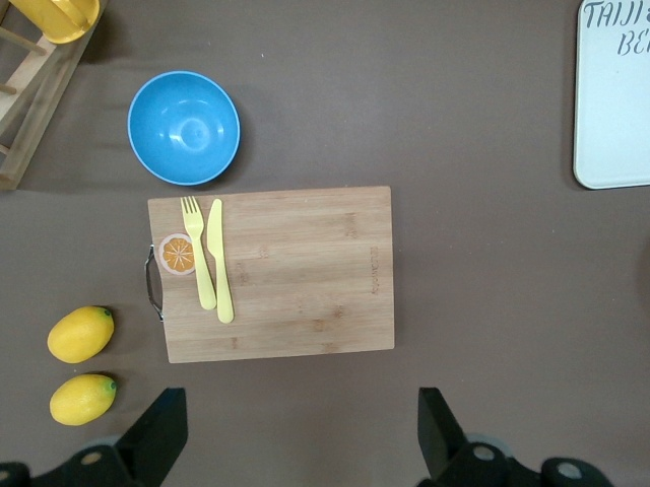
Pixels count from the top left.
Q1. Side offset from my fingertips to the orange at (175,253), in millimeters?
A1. left 199 millimeters

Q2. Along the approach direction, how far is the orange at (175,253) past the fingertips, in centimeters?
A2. 37.4 centimeters

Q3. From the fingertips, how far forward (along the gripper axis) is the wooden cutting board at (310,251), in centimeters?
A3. 38.3 centimeters

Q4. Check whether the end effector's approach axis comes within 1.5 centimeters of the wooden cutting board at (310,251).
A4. no

